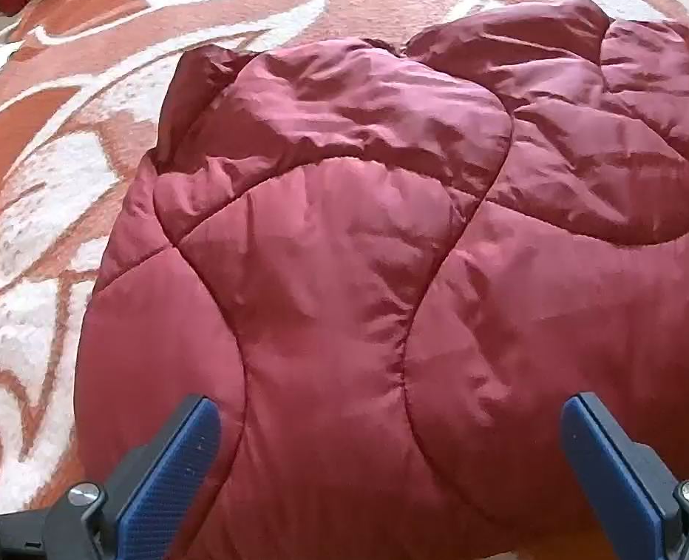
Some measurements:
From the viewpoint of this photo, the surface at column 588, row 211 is 164 mm away.
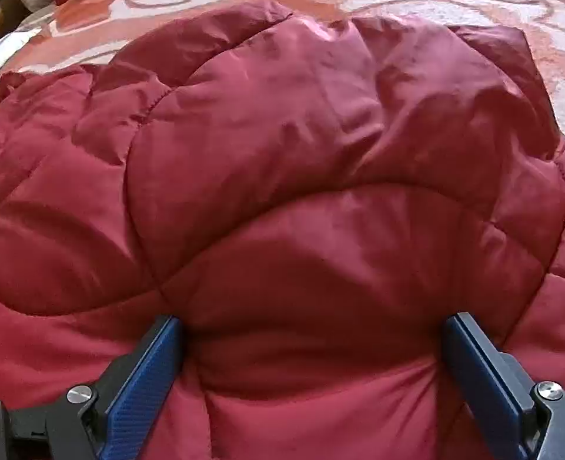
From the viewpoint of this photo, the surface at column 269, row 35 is 162 mm away.
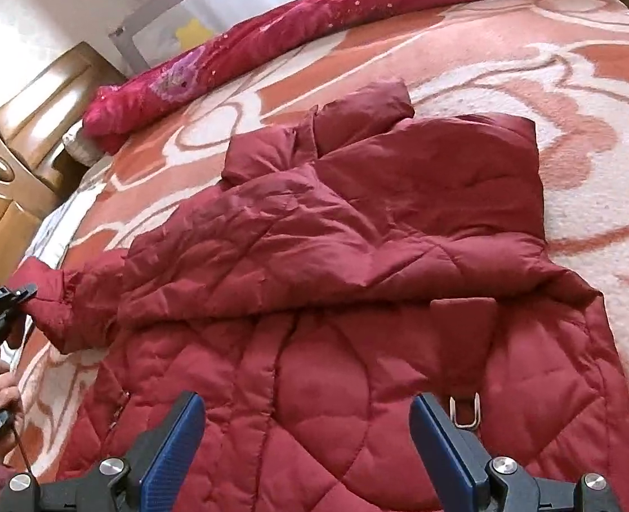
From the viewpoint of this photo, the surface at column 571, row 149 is 268 mm away.
